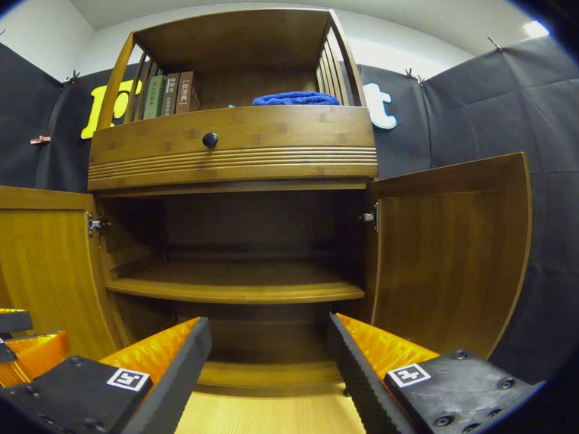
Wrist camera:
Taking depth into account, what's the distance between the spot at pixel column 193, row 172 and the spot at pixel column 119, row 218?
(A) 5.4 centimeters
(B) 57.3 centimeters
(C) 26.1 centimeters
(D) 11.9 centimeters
(C)

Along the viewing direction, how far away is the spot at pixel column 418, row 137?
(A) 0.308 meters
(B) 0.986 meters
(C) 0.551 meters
(B)

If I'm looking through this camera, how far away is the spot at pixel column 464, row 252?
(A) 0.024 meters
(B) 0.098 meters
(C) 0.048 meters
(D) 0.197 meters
(D)

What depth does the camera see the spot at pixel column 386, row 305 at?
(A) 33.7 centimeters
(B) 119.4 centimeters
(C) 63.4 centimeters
(A)

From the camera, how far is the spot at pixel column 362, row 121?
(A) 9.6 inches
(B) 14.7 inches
(B)

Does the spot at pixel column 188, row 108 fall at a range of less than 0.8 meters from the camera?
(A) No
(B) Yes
(B)

